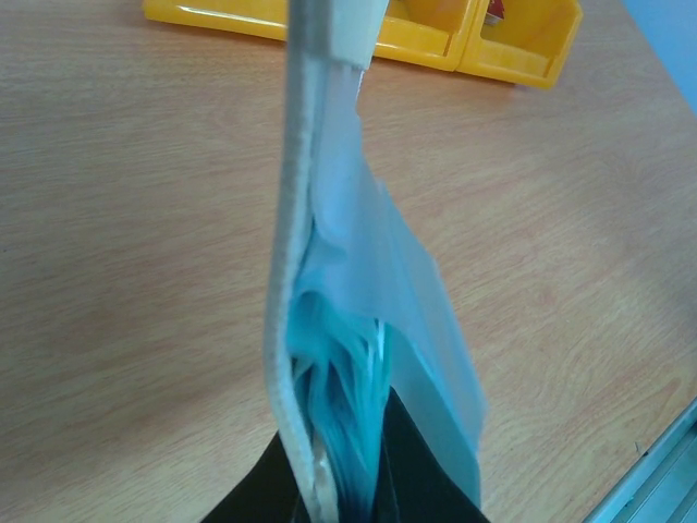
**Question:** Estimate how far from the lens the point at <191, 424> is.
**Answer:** about 21.3 cm

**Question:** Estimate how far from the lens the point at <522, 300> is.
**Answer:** about 33.5 cm

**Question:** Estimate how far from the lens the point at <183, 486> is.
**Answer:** about 20.2 cm

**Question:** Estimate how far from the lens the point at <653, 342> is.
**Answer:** about 38.5 cm

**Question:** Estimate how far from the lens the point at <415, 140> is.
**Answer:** about 34.9 cm

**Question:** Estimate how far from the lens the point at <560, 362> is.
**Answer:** about 32.9 cm

